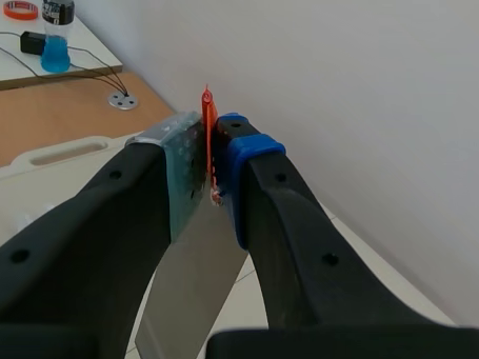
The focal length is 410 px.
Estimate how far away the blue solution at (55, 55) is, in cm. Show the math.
Physical size ≈ 9.0 cm
Opposite edges: (55, 36), (55, 72)
Size in the image = 72 - 36 = 36 px
Depth = focal length × physical size / size in the image = 410 × 9.0 / 36 = 102.5 cm
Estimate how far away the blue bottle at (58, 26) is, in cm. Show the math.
Physical size ≈ 6.0 cm
Opposite edges: (45, 26), (71, 27)
Size in the image = √((71 - 45)² + (27 - 26)²) = 26 px
Depth = focal length × physical size / size in the image = 410 × 6.0 / 26 = 94.6 cm
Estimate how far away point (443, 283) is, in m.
0.654
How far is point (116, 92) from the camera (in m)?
1.064
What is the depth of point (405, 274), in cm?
69.9
